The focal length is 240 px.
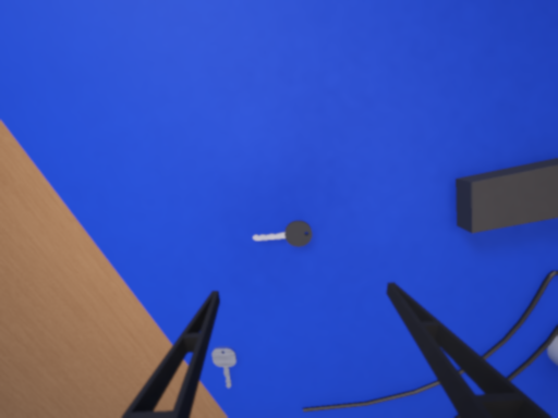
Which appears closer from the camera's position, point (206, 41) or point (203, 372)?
point (206, 41)

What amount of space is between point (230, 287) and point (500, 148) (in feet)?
0.90

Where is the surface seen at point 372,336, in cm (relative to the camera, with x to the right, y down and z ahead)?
(10.1, 13.9, 25.7)

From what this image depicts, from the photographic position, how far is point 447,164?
0.20 meters

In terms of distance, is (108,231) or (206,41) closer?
(206,41)

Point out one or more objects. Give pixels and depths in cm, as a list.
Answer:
- key (291, 234): 22.3 cm
- box (508, 196): 18.8 cm

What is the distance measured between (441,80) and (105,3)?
26.5cm

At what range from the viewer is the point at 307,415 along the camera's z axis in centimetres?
29.5

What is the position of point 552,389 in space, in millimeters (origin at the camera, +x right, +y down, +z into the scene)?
(308, 204, 268)

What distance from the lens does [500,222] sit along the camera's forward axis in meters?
0.20

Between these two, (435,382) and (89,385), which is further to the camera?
(89,385)

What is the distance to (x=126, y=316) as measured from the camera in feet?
4.08

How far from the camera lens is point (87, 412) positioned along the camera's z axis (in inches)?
57.71

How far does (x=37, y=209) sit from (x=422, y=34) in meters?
1.53

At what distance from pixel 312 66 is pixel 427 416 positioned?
0.41 m

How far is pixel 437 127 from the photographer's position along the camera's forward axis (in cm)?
19.5

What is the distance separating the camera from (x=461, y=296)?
0.783 feet

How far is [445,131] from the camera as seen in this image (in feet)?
0.64
